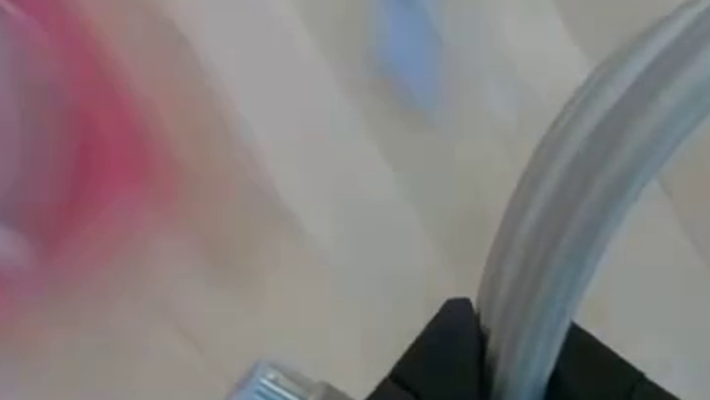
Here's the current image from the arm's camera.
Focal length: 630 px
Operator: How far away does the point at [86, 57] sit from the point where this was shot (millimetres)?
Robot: 290 mm.
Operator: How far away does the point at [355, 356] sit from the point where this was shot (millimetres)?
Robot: 272 mm.
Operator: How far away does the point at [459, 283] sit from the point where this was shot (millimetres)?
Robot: 264 mm.
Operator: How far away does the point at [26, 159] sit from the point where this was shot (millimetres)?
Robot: 282 mm.
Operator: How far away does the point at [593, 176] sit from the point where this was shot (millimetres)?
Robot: 71 mm.
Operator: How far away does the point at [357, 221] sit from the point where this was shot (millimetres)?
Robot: 271 mm.
